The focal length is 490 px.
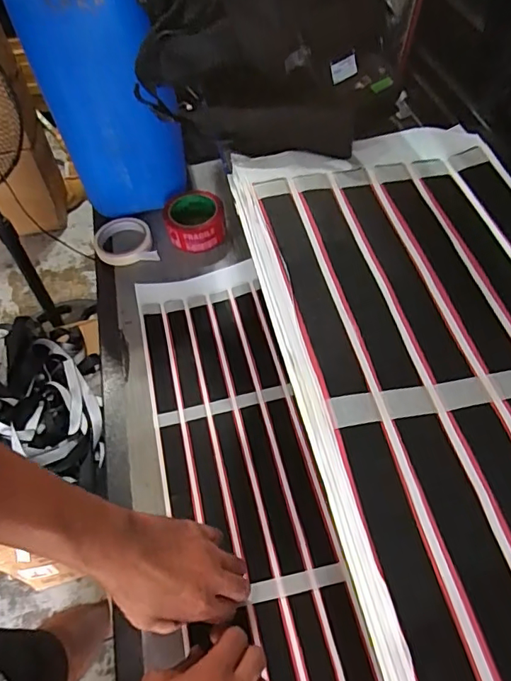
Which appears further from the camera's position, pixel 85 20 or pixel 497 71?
pixel 85 20

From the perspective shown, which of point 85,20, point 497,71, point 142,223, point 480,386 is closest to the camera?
point 480,386

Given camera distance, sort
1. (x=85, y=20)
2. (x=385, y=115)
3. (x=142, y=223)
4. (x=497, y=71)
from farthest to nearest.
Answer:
(x=142, y=223) → (x=85, y=20) → (x=385, y=115) → (x=497, y=71)

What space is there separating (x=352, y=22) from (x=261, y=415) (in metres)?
0.448

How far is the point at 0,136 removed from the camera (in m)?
1.058

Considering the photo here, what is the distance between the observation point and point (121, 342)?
2.349 ft

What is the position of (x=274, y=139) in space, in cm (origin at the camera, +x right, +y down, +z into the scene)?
(1.7, -18.3, 44.6)

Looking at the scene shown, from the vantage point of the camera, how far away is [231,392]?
0.645 metres

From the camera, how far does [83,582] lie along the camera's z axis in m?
1.266

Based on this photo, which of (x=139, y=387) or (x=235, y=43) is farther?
(x=139, y=387)

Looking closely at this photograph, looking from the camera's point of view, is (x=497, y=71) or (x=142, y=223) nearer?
(x=497, y=71)

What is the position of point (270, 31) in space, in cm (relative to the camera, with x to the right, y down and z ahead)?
(1.3, -27.0, 42.6)

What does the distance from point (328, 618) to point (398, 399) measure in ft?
1.062

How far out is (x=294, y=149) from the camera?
0.448 metres

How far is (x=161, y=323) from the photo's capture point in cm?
73.2

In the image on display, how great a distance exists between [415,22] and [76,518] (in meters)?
0.545

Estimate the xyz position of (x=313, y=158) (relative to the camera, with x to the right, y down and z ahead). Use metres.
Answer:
(0.051, -0.160, 0.428)

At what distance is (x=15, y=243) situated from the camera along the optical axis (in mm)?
1331

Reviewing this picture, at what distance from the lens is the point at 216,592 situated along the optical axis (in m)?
0.434

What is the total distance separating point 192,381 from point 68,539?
30.0cm

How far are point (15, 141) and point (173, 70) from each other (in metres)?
0.777

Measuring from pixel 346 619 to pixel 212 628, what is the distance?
0.134m

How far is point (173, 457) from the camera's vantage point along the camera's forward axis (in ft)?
2.035
